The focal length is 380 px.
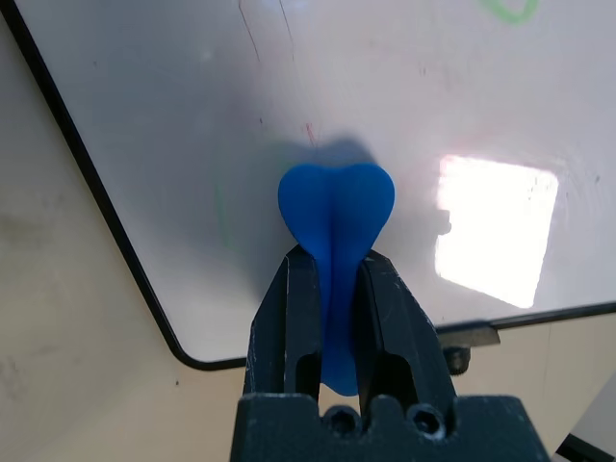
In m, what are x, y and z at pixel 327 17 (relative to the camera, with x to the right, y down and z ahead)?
(0.007, -0.058, 0.102)

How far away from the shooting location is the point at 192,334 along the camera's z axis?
14.9 cm

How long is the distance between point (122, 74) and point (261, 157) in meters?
0.047

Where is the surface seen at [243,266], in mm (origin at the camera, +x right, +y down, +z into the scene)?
(-21, 13, 136)

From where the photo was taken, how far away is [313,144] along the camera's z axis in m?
0.117

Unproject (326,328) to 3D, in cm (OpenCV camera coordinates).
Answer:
(0.7, 2.8, 10.8)

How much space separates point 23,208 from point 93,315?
4.3cm

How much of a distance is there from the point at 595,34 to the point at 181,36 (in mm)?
113

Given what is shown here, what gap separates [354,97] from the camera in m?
0.110

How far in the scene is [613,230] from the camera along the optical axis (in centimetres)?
12.2

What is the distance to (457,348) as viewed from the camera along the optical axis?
143 millimetres

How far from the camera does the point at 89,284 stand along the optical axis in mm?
131

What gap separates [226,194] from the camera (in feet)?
0.410

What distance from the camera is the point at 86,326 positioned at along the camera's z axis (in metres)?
0.133

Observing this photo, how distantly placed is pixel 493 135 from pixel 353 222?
0.051 m

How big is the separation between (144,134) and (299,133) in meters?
0.049

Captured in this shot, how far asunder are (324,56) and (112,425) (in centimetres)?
15.1

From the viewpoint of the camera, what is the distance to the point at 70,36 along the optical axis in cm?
10.7
